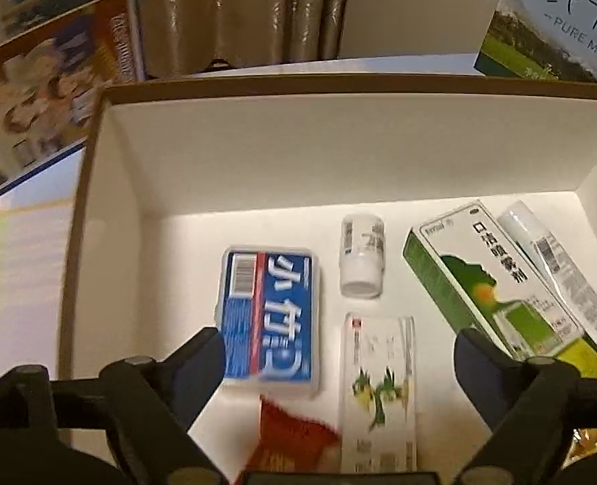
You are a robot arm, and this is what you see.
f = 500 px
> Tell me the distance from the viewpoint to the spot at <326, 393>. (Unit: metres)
0.274 metres
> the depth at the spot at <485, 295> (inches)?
10.8 inches
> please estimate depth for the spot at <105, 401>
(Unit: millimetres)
89 millimetres
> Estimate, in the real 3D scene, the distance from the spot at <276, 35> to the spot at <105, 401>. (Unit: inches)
53.9 inches
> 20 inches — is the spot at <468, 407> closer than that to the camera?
yes
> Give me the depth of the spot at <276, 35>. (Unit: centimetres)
131.6 centimetres
